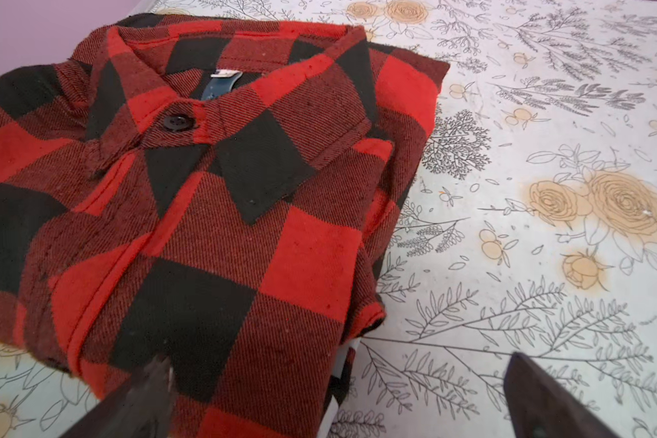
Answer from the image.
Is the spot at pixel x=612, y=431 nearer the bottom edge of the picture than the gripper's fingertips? Yes
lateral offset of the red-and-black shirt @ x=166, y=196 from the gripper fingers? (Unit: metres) Left 0.073 m
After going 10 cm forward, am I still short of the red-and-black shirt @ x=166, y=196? No
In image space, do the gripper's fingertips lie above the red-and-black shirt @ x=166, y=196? No
